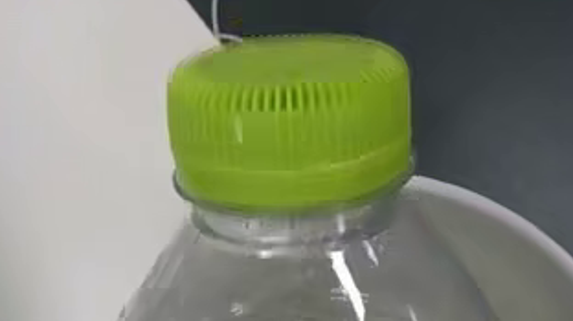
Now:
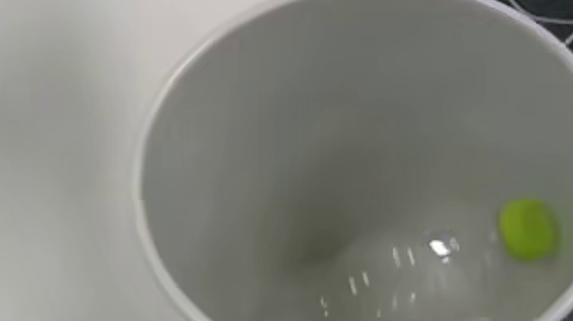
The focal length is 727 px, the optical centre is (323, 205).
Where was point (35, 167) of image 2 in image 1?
out of view
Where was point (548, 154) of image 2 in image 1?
[530, 310]
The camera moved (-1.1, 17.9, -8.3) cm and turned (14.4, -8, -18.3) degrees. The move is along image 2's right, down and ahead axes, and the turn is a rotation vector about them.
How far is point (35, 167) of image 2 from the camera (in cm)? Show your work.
In image 1: out of view, so can't triangulate
Depth ≈ 61.9 cm
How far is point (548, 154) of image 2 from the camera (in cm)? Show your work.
In image 1: (530, 310)
Lens distortion: small
With the camera's turn undone = (530, 310) rotated by (-14.4, 8, 18.3) degrees = (585, 604)
Shift in y = 604 − 154 = 450 px
Pixels from centre = 604 − 205 = 399 px
Depth = (focal length × move down − pixels from centre × move ahead) ÷ shift = (727 × 17.9 − 399 × (-8.3)) ÷ 450 = (13013.3 − (-3311.7)) ÷ 450 = 16325 ÷ 450 = 36.3 cm
